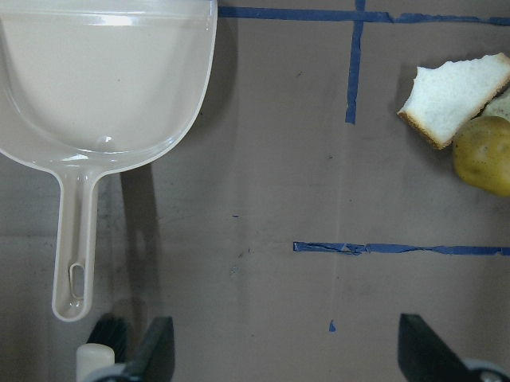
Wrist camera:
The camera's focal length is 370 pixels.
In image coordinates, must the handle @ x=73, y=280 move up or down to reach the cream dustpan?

Up.

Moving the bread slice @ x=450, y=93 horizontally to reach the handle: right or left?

Left.

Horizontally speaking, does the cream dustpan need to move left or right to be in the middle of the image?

Right.

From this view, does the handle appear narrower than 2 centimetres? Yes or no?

No.

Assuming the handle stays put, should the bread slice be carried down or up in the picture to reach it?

Down.

